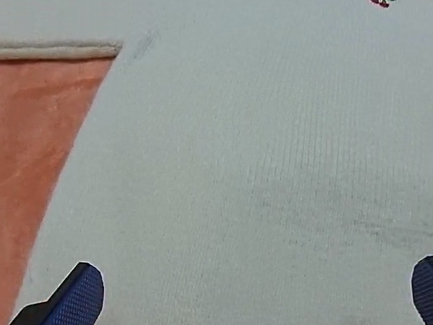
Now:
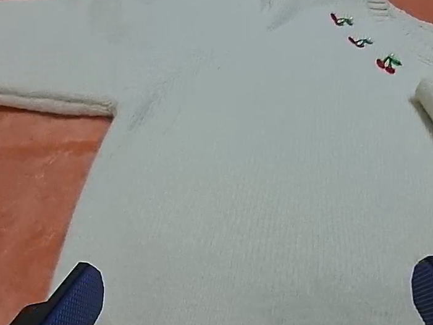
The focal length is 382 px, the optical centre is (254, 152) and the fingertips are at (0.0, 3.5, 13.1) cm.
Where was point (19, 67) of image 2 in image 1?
[36, 25]
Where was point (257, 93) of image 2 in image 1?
[252, 25]
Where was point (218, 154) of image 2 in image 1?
[212, 74]
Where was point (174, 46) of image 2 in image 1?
out of view
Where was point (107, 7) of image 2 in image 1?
out of view
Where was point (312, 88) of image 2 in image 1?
[305, 20]
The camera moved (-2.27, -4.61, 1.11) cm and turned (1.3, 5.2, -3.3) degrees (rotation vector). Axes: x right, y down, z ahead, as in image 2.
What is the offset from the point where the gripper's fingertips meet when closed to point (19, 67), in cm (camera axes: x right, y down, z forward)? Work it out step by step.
In image 1: (36, 25)
Lens distortion: too large to triangulate
Depth by eye ≈ 23.9 cm
Right of the camera ≈ -17.4 cm
Down from the camera ≈ -6.3 cm
From the fingertips = (right, down, depth) - fingertips = (-17.4, -6.3, 23.9) - (0.0, 3.5, 13.1) = (-17.4, -9.8, 10.8) cm
Between the fingers? no
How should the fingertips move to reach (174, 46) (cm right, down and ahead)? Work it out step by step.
In image 1: out of view, so can't triangulate
Depth by eye ≈ 27.2 cm
Right of the camera ≈ -5.9 cm
Down from the camera ≈ -7.9 cm
From the fingertips = (right, down, depth) - fingertips = (-5.9, -7.9, 27.2) - (0.0, 3.5, 13.1) = (-5.9, -11.4, 14.1) cm
Between the fingers? no
